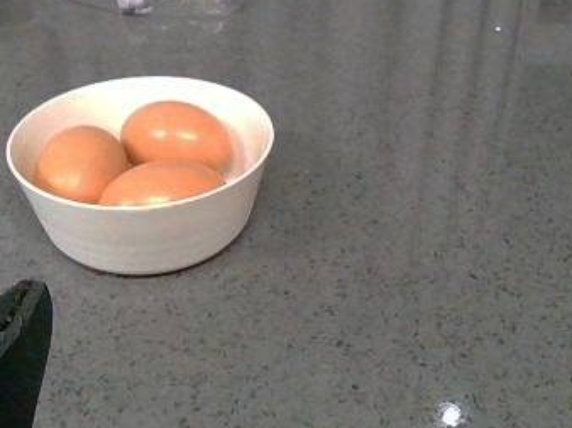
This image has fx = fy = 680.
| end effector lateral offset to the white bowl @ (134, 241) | 5.8 cm left |
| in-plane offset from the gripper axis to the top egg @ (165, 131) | 5.4 cm left; 8.6 cm down |
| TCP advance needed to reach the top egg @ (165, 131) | 21.3 cm |
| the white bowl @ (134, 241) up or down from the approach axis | down |
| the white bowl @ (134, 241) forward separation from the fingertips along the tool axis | 14.0 cm |
